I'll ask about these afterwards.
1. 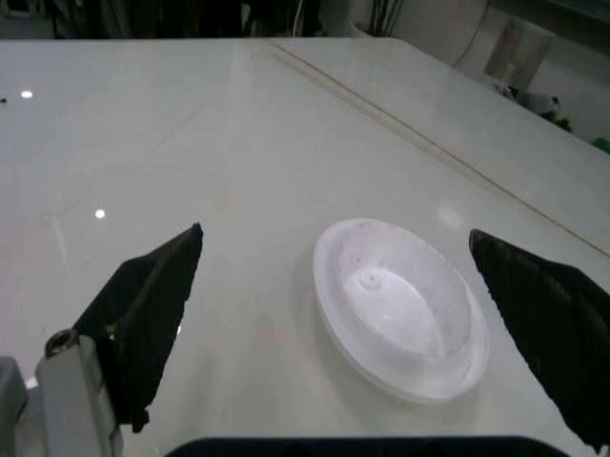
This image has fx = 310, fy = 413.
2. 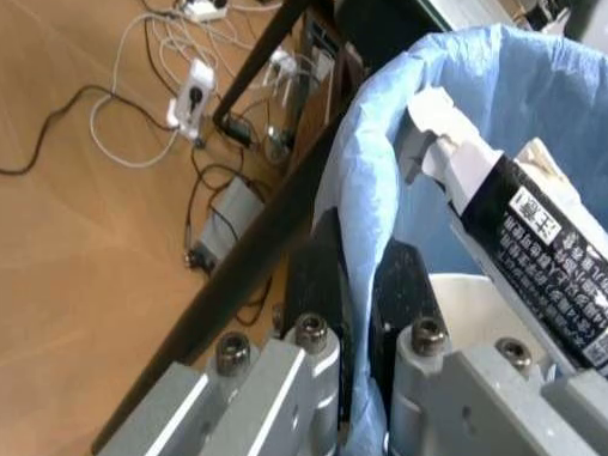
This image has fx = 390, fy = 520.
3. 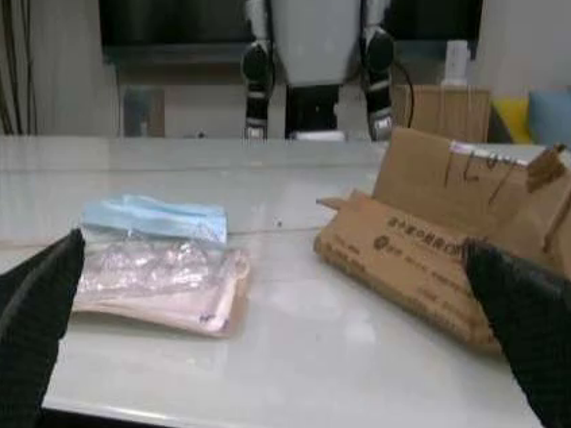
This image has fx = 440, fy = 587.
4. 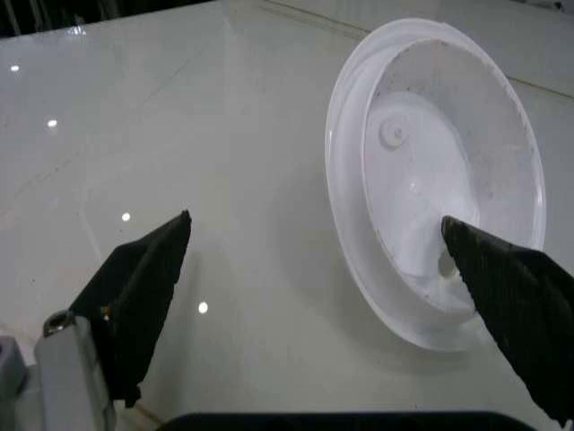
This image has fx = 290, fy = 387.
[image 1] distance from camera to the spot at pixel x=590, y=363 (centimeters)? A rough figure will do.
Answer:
7
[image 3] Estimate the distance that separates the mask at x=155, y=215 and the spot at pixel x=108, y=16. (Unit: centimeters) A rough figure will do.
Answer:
237
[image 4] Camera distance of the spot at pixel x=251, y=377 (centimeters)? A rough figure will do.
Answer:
10
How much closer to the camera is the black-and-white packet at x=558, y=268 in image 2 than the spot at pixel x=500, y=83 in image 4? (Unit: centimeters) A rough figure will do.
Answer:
2
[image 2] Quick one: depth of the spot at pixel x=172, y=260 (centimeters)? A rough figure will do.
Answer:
101
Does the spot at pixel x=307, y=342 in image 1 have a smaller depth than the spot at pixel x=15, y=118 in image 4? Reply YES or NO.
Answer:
YES
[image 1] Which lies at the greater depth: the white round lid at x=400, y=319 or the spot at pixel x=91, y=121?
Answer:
spot at pixel x=91, y=121
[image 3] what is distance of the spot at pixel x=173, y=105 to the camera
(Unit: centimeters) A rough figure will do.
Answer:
263
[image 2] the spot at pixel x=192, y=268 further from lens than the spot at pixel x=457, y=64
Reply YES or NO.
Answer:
YES
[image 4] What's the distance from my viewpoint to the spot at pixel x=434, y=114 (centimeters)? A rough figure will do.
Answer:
14
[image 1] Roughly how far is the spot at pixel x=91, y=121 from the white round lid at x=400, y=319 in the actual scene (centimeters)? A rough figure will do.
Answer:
25
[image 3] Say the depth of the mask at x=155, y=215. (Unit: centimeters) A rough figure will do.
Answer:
42
